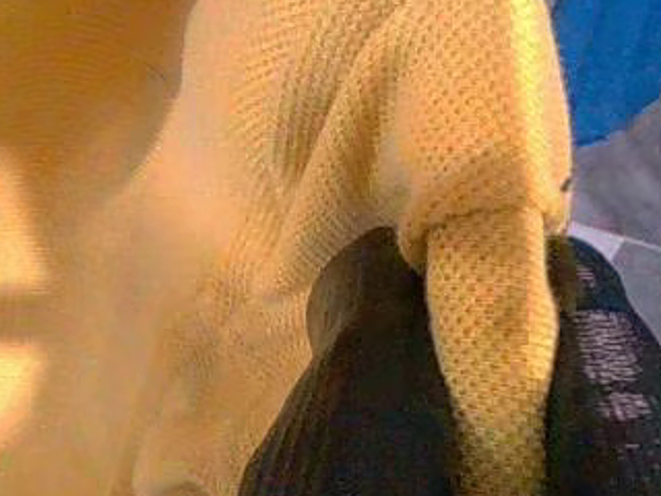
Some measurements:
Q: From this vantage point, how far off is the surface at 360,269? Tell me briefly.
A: Somewhere near 7.8 cm.
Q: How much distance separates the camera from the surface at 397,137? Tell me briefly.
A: It's 8.0 cm away.
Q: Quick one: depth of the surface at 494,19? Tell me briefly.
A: Roughly 7.5 cm from the viewpoint.
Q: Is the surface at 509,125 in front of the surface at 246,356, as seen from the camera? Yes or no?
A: Yes.
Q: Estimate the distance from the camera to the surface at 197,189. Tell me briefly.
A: I'd say 13.1 cm.
